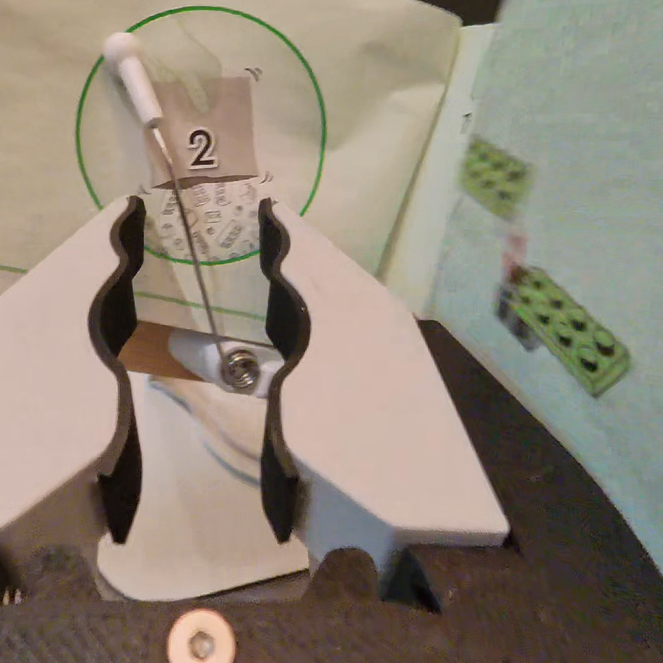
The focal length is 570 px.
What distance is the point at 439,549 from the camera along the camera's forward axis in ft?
0.230

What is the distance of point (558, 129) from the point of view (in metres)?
0.092

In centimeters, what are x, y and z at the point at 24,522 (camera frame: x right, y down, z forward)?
(-3.5, 2.1, 6.1)

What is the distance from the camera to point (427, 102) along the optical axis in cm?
16.7

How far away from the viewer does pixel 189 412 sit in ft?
1.058

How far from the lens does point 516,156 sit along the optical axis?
0.335 feet

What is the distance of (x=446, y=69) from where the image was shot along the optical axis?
16.7 cm

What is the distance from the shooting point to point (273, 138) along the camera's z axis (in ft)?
0.495

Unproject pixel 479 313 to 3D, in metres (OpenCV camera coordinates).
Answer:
(0.025, -0.005, 0.113)

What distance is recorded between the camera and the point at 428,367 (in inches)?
3.61

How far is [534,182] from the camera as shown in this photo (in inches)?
3.84
